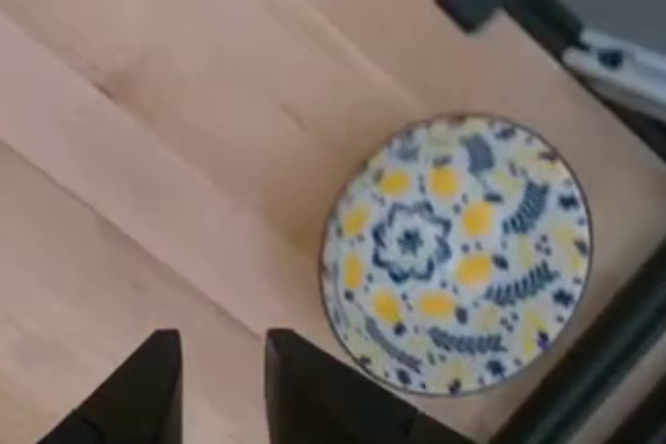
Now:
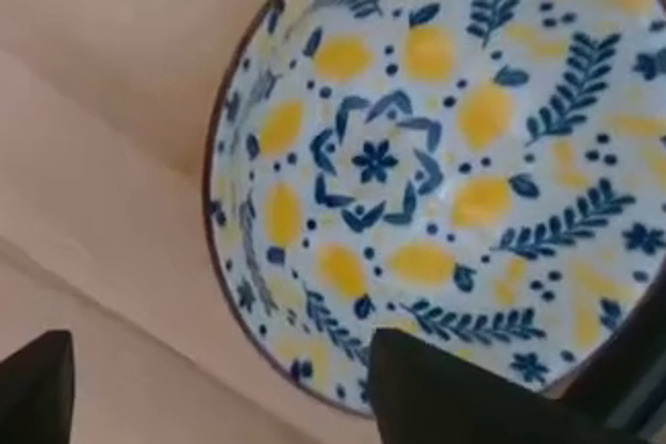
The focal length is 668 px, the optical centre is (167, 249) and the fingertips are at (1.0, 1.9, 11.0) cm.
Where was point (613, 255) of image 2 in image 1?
[546, 306]
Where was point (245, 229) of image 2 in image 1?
[334, 279]
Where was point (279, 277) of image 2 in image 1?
[351, 308]
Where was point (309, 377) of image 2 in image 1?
[369, 365]
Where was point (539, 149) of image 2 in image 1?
[509, 240]
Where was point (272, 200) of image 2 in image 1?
[347, 262]
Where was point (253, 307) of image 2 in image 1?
[340, 324]
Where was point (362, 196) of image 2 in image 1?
[401, 261]
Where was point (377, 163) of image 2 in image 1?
[411, 242]
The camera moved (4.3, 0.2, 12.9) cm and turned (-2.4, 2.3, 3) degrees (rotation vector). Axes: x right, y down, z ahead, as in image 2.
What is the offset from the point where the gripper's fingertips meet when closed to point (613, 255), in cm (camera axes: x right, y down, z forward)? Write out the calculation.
In image 1: (546, 306)
Lens distortion: small
Corrected for the turn = (546, 306) rotated by (2.4, -2.3, -3) degrees = (512, 258)
Shift in x = 512 - 613 = -101 px
Pixels from centre = 512 - 167 = 345 px
Depth = (focal length * move right - pixels from centre * move ahead) / shift = (668 * 4.3 - 345 * 12.9) / (-101) = (2872.4 - 4450.5) / (-101) = -1578.1 / (-101) = 15.6 cm
Right of the camera = (x - centre x) * depth / focal length = (613 - 167) * 15.6 / 668 = 10.4 cm
Down from the camera = (y - centre y) * depth / focal length = (255 - 249) * 15.6 / 668 = 0.1 cm
From the fingertips = (right, down, depth) - fingertips = (10.4, 0.1, 15.6) - (1.0, 1.9, 11.0) = (9.4, -1.8, 4.6) cm
Would the fingertips close on that exact spot? no
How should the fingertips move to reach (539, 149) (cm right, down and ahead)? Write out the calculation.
In image 1: (509, 240)
Lens distortion: small
Corrected for the turn = (509, 240) rotated by (2.4, -2.3, -3) degrees = (475, 196)
Shift in x = 475 - 539 = -64 px
Pixels from centre = 475 - 167 = 308 px
Depth = (focal length * move right - pixels from centre * move ahead) / shift = (668 * 4.3 - 308 * 12.9) / (-64) = (2872.4 - 3973.2) / (-64) = -1100.8 / (-64) = 17.2 cm
Right of the camera = (x - centre x) * depth / focal length = (539 - 167) * 17.2 / 668 = 9.6 cm
Down from the camera = (y - centre y) * depth / focal length = (149 - 249) * 17.2 / 668 = -2.6 cm
From the fingertips = (right, down, depth) - fingertips = (9.6, -2.6, 17.2) - (1.0, 1.9, 11.0) = (8.6, -4.5, 6.2) cm
Would the fingertips close on that exact spot? no
